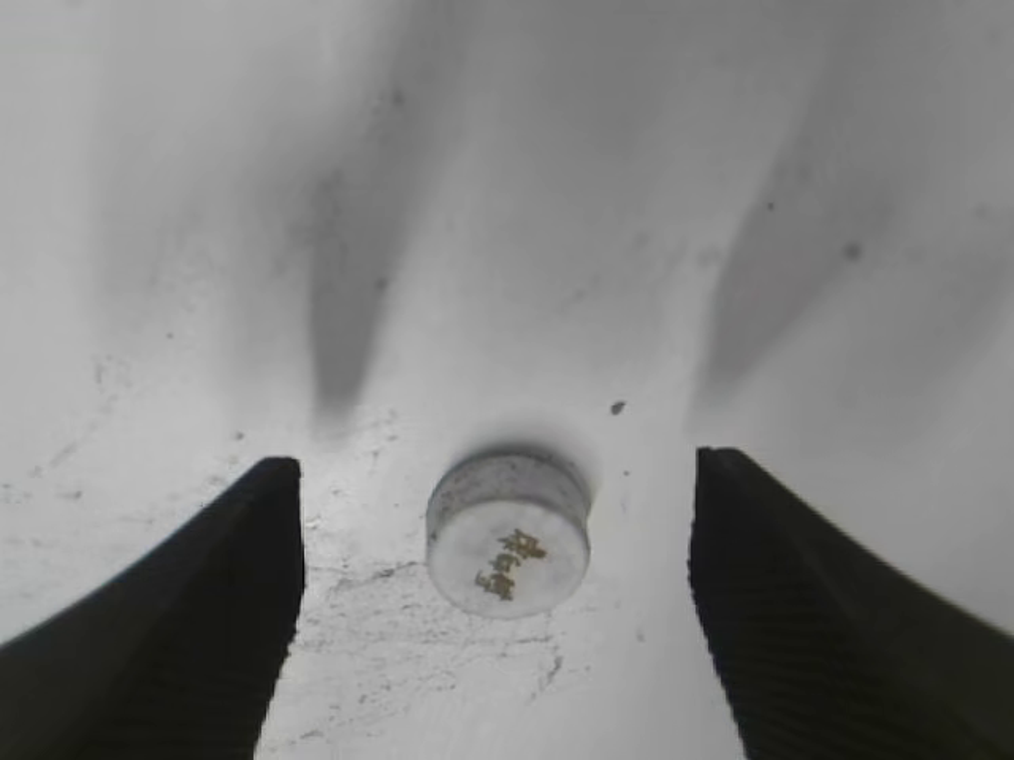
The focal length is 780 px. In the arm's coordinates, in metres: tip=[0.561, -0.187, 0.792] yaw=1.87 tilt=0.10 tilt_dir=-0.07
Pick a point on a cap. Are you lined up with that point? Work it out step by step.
Cap: at (507, 532)
Where the gripper would land: (504, 470)
Error right in the image ≈ 0.000 m
Error up in the image ≈ -0.009 m
Image right, in the arm's axes = (cos(yaw), sin(yaw)) = (cos(1.87), sin(1.87)) = (-0.295, 0.956)
Image up, in the arm's axes = (-sin(yaw), cos(yaw)) = (-0.956, -0.295)
Move = error right * image right + error up * image up = 0.000 * (-0.295, 0.956) + (-0.009) * (-0.956, -0.295) = (0.009, 0.003) m
New position = tip + move = (0.561, -0.187) + (0.009, 0.003) = (0.570, -0.184) m
Length of the move = sqrt(0.009^2 + 0.003^2) = 0.009 m
Lined up (within 0.02 m)? 0.009 < 0.02, so yes
